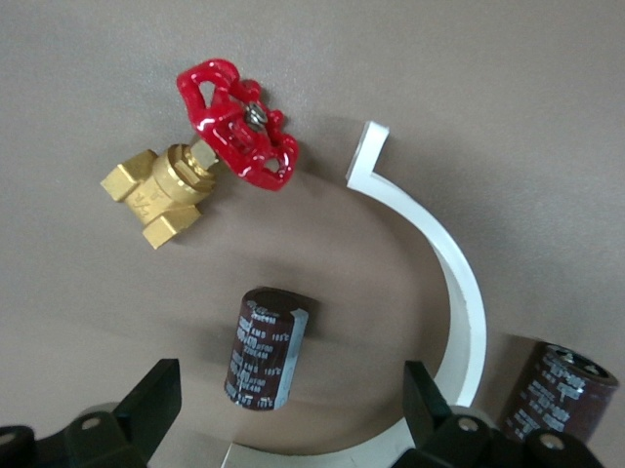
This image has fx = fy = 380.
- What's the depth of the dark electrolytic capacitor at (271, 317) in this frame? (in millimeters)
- Maybe 153 millimeters.
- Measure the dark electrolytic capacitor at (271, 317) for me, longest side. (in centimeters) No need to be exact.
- About 5 centimeters, I think.
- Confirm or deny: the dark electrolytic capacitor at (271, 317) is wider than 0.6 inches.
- yep
